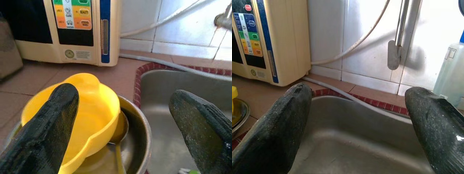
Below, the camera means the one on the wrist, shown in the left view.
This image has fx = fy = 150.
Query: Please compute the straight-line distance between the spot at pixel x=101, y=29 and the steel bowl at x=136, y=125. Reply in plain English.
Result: About 0.192 metres.
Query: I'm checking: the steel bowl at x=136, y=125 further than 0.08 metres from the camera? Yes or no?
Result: Yes.
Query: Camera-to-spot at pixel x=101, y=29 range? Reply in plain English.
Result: About 0.280 metres from the camera.
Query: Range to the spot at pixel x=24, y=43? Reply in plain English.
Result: It's roughly 0.309 metres from the lens.
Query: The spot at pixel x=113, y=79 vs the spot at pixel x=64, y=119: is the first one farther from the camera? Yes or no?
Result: Yes.
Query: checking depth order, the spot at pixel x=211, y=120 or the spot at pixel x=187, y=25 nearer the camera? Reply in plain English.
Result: The spot at pixel x=211, y=120 is closer to the camera.
